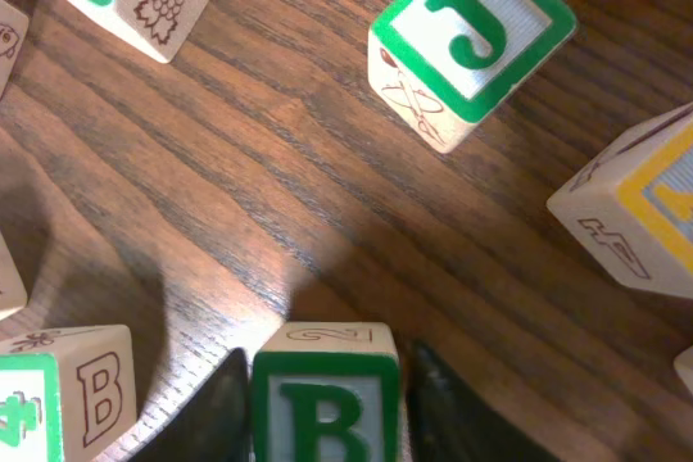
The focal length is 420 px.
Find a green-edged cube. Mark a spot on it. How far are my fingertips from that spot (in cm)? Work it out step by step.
Where the fingertips would meet: pixel (315, 381), depth ≈ 9.5 cm
Green-edged cube: pixel (325, 366), depth ≈ 8.2 cm
Ahead = object depth - fingertip depth = 8.2 - 9.5 = -1.3 cm
Right of the fingertips ≈ 0.2 cm
Down from the fingertips ≈ -0.8 cm
Distance = sqrt(ahead^2 + right^2 + down^2) = sqrt((-1.3)^2 + 0.2^2 + (-0.8)^2) = 1.5 cm
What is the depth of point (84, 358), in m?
0.100
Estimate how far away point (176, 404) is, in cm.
11.9
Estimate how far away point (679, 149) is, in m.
0.077
